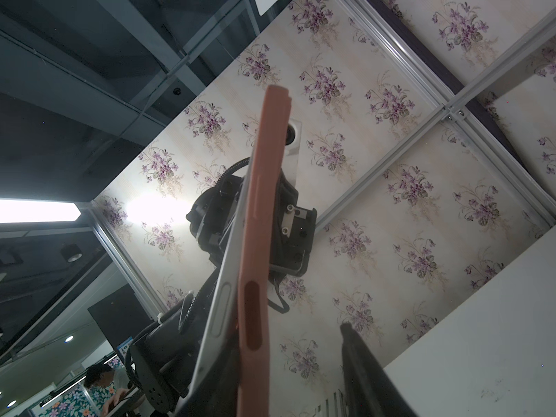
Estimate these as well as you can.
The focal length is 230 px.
What's the z-distance of the pink phone case seen at x=261, y=216 from the camera, in centimeters?
9.3
Can you estimate how far the spot at x=469, y=86 is from the pink phone case seen at x=261, y=216, in centimeters?
67.0
please estimate depth for the spot at x=357, y=22
(Unit: centimeters)
69.1
What is the depth value of the spot at x=130, y=72, in centimeters?
230.1
From this vantage point, how far off is the spot at x=469, y=86, in centimeters?
51.4
